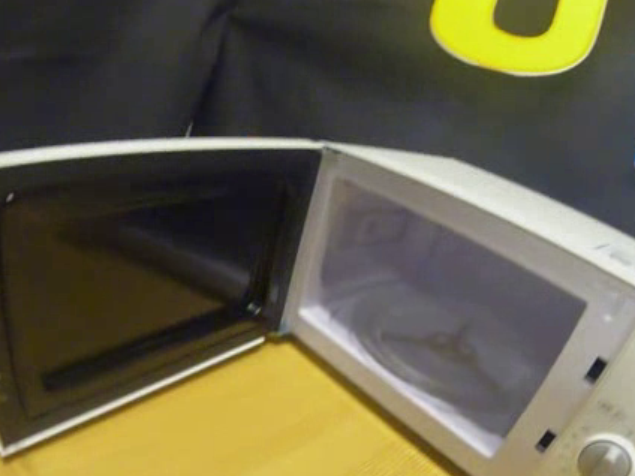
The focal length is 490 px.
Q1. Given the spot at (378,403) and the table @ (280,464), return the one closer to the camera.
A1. The table @ (280,464).

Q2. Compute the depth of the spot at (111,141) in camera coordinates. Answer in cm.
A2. 111.9 centimeters.

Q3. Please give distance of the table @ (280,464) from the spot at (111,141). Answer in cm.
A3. 104.0 centimeters.

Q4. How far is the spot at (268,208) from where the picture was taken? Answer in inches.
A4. 17.8 inches.

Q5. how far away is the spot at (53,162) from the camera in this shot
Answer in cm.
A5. 25.9 centimeters.

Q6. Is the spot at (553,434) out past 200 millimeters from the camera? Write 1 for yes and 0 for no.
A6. 1

